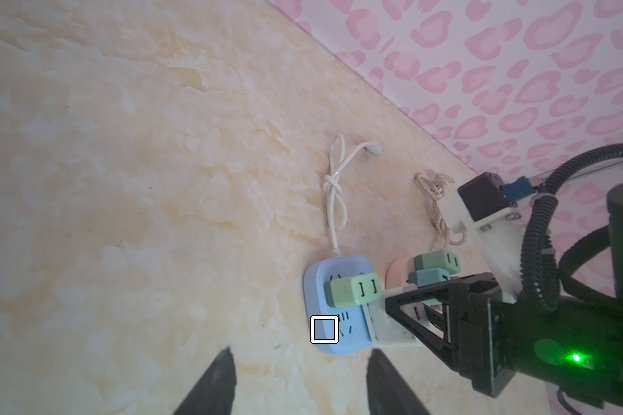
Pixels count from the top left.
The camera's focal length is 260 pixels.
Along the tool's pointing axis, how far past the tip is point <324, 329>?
0.130 m.

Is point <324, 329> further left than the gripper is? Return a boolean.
False

